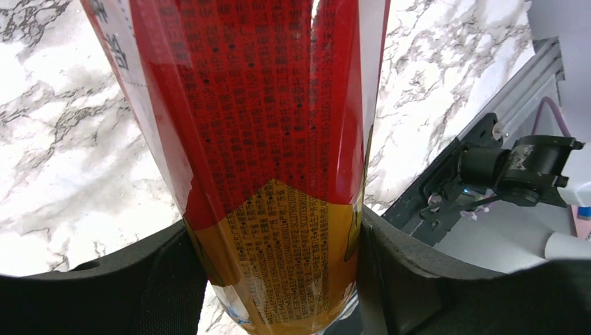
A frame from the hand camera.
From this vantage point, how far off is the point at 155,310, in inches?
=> 3.1 inches
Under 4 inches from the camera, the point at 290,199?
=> yep
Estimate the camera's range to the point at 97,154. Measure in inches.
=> 9.9 inches
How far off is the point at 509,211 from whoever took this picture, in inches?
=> 22.9 inches
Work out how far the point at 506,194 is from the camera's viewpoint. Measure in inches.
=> 15.4 inches
